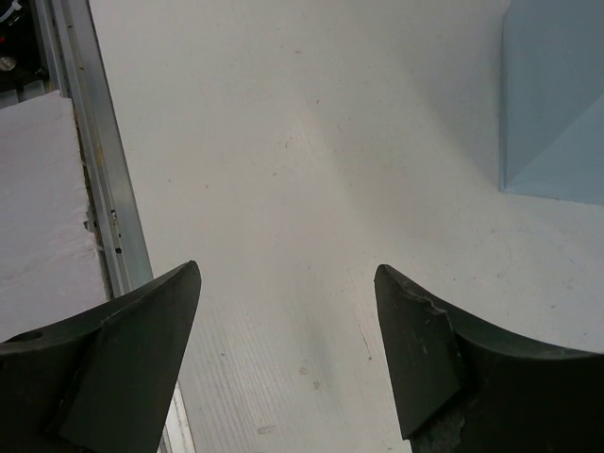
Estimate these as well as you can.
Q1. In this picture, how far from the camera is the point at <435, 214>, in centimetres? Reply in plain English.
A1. The point at <435, 214> has a depth from the camera of 33.1 centimetres.

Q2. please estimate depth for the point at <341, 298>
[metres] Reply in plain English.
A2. In camera coordinates, the point at <341, 298> has a depth of 0.314 metres.

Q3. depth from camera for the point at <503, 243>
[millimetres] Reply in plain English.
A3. The distance between the lens and the point at <503, 243> is 320 millimetres.

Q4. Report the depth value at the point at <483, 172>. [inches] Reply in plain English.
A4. The distance between the lens and the point at <483, 172> is 13.4 inches.

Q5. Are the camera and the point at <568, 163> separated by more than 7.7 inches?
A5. yes

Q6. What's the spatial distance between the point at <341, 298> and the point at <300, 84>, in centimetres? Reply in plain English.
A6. The direct distance between the point at <341, 298> and the point at <300, 84> works out to 22.1 centimetres.

